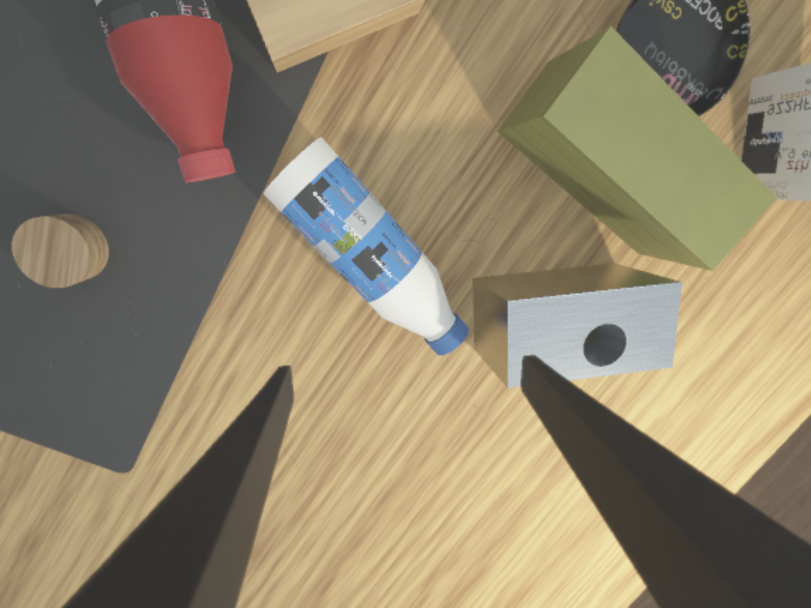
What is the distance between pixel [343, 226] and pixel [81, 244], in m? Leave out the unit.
0.165
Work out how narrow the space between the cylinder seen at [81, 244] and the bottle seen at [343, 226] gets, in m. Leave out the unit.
0.115
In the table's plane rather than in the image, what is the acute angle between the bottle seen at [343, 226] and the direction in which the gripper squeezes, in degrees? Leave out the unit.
50
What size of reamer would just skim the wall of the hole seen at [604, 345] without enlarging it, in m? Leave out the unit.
0.029
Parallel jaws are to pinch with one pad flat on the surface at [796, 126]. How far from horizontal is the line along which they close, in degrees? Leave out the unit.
0
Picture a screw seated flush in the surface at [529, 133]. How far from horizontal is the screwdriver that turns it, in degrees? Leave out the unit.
0
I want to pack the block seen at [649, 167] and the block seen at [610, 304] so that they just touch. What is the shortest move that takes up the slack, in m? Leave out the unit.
0.016
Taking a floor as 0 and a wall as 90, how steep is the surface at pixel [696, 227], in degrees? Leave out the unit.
0
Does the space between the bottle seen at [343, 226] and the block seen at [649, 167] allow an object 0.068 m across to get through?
yep
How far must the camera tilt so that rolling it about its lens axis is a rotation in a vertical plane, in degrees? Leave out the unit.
73
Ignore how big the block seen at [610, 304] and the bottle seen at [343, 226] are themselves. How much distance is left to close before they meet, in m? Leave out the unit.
0.012
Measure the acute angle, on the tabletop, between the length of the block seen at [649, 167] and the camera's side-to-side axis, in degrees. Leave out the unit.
37
